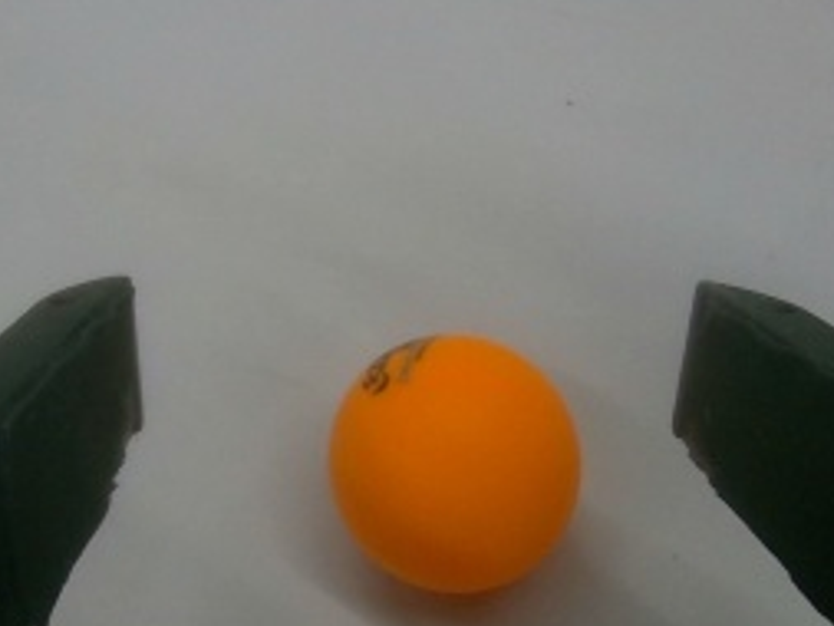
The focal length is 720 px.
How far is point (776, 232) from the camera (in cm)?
17.1
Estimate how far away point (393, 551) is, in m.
0.111
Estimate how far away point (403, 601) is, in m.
0.128
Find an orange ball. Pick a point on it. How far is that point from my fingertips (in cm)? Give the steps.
Where the fingertips would meet: at (398, 308), depth ~ 11.2 cm
Orange ball: at (453, 459), depth ~ 10.6 cm
Forward = object depth - fingertip depth = 10.6 - 11.2 = -0.6 cm
Right of the fingertips ~ 0.8 cm
Down from the fingertips ~ 2.2 cm
Distance = sqrt(forward**2 + right**2 + down**2) = sqrt((-0.6)**2 + 0.8**2 + 2.2**2) = 2.4 cm
